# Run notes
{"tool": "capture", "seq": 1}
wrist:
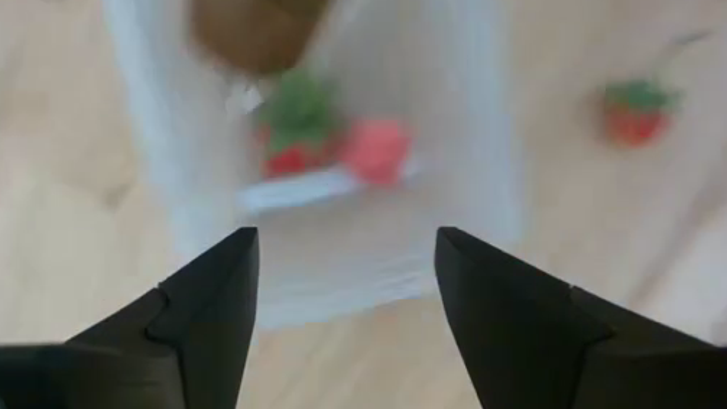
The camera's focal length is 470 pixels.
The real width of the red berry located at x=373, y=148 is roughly 1.0 in.
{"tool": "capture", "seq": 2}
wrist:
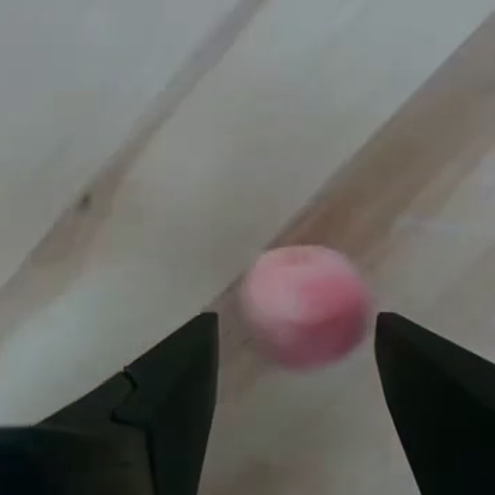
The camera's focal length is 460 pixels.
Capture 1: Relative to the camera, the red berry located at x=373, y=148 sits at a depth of 7.4 in.
